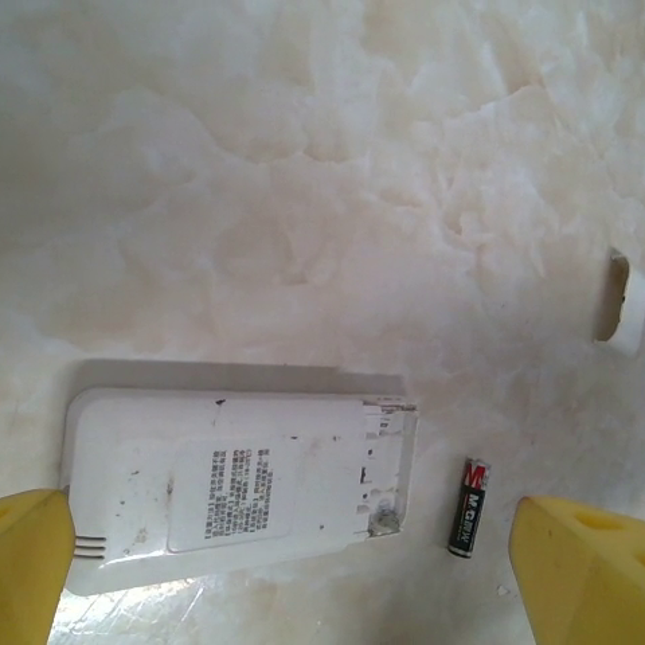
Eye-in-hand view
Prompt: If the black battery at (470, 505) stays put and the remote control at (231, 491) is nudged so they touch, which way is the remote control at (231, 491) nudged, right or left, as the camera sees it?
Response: right

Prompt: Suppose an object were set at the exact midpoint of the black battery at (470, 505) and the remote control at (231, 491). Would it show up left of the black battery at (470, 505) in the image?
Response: yes

